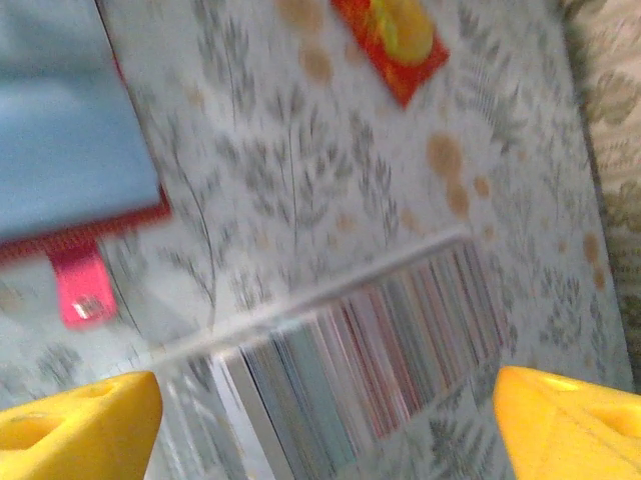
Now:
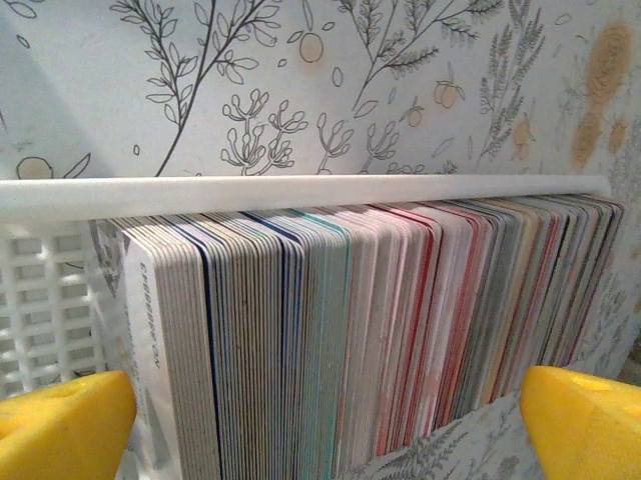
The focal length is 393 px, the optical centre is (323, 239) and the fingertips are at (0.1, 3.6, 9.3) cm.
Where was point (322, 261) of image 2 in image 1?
[293, 339]
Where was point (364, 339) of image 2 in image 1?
[333, 369]
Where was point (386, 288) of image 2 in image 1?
[332, 341]
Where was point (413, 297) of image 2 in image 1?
[350, 340]
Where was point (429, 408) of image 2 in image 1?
[399, 398]
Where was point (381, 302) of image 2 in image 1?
[333, 349]
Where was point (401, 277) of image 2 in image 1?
[338, 333]
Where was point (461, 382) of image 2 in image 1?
[413, 376]
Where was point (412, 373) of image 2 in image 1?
[374, 380]
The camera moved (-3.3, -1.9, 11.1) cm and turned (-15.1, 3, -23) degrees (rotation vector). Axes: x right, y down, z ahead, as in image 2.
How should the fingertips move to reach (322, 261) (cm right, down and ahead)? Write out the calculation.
Same point in image 1: (293, 339)
Lens distortion: small
With the camera's turn undone = (293, 339) rotated by (15.1, -3, 23) degrees = (258, 213)
Parallax in x = 258 - 322 = -64 px
Pixels from centre = 258 - 323 = -65 px
Depth = (focal length * move right - pixels from centre * move ahead) / parallax = (393 * (-3.3) - (-65) * 11.1) / (-64) = (-1296.9 - (-721.5)) / (-64) = -575.4 / (-64) = 9.0 cm
Right of the camera = (x - centre x) * depth / focal length = (322 - 323) * 9.0 / 393 = 0.0 cm
Down from the camera = (y - centre y) * depth / focal length = (261 - 239) * 9.0 / 393 = 0.5 cm
From the fingertips = (right, down, depth) - fingertips = (0.0, 0.5, 9.0) - (0.1, 3.6, 9.3) = (-0.1, -3.1, -0.3) cm
Would the fingertips close on that exact spot? no
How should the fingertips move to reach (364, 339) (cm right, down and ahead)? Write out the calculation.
Same point in image 1: (333, 369)
Lens distortion: small
With the camera's turn undone = (333, 369) rotated by (15.1, -3, 23) degrees = (284, 254)
Parallax in y = 254 - 339 = -85 px
Pixels from centre = 254 - 239 = 15 px
Depth = (focal length * move down - pixels from centre * move ahead) / parallax = (393 * (-1.9) - 15 * 11.1) / (-85) = (-746.7 - 166.5) / (-85) = -913.2 / (-85) = 10.7 cm
Right of the camera = (x - centre x) * depth / focal length = (364 - 323) * 10.7 / 393 = 1.1 cm
Down from the camera = (y - centre y) * depth / focal length = (339 - 239) * 10.7 / 393 = 2.7 cm
From the fingertips = (right, down, depth) - fingertips = (1.1, 2.7, 10.7) - (0.1, 3.6, 9.3) = (1.0, -0.9, 1.4) cm
Would the fingertips close on that exact spot? no
